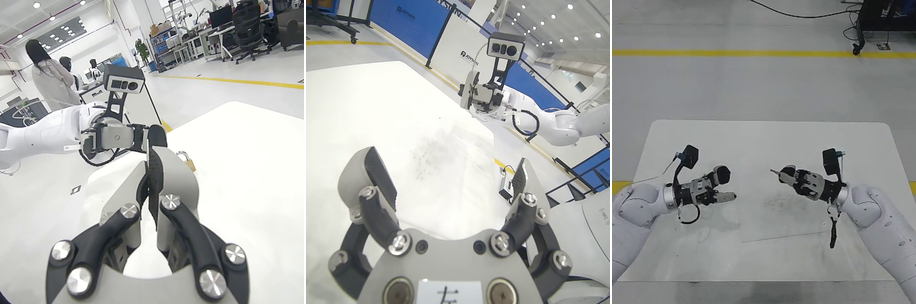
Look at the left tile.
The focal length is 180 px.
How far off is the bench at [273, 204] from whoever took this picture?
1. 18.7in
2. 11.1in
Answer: 2.
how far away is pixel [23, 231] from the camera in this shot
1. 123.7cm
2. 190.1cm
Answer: 2.
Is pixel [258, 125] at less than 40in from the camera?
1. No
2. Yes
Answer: 2.
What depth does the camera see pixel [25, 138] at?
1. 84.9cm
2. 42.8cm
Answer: 2.
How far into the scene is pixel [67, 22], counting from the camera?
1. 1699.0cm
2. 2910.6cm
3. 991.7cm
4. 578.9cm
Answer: 4.
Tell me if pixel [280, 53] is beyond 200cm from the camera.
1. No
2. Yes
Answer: 2.
